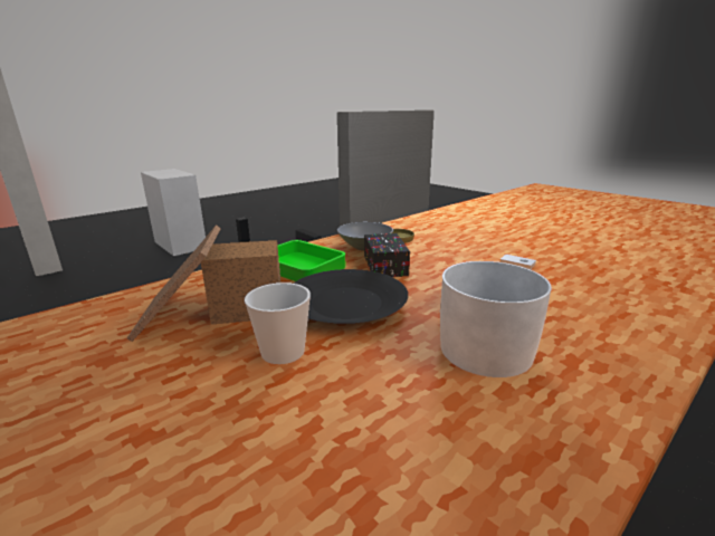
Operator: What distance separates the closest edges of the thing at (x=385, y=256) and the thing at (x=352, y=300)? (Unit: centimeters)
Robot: 1.5
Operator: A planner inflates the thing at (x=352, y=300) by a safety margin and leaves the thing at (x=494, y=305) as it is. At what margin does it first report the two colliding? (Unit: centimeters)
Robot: 7.2
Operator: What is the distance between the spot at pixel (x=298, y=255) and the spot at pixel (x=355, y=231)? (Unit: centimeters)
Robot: 16.5
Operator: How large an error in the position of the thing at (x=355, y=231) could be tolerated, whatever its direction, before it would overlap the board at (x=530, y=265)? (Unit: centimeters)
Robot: 23.9
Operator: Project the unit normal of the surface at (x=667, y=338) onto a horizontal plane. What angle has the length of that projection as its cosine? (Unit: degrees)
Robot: 90
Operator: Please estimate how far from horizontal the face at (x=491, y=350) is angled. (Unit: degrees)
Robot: 87
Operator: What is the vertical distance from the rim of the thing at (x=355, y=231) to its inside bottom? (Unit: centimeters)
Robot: 3.7
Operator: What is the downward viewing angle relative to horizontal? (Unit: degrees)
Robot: 22
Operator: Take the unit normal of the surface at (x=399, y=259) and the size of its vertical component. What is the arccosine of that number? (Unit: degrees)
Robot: 90
